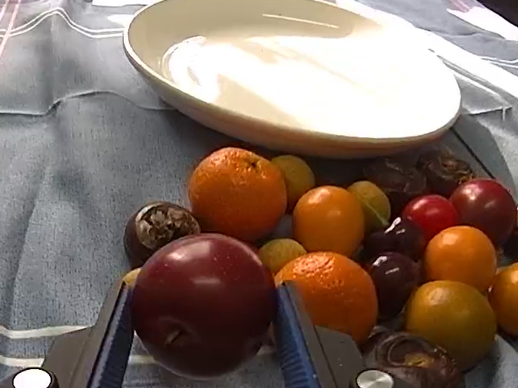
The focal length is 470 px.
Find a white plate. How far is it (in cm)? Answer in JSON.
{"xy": [280, 71], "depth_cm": 35.5}
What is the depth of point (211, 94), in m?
0.313
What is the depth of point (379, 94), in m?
0.342
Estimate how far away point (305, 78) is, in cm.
34.8
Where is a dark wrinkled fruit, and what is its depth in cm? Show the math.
Location: (158, 224)
Edges: (124, 246), (188, 210)
Span in pixels = √((188 − 124)² + (246 − 210)²) = 73 px
True span ≈ 3.2 cm
Distance = focal length × true span / span in pixels = 470 × 3.2 / 73 = 20.6 cm
